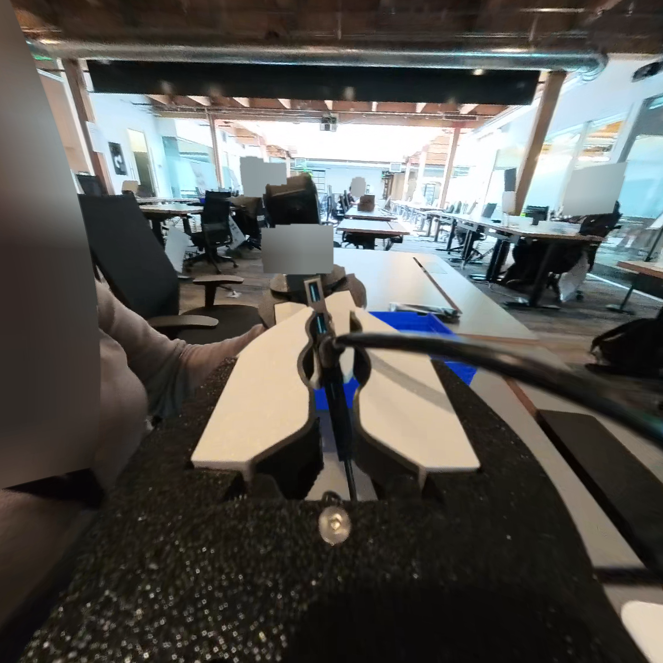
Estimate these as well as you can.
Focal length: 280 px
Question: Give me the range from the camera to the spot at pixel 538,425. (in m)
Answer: 0.48 m, roughly.

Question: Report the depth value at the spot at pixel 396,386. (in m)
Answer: 0.08 m.

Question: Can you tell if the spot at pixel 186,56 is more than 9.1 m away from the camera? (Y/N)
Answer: N

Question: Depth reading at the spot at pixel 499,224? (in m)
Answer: Somewhere near 3.34 m.

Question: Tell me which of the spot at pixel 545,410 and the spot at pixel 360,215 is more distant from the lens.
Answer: The spot at pixel 360,215 is deeper.

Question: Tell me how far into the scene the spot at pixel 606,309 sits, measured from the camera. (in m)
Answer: The spot at pixel 606,309 sits about 3.21 m away.

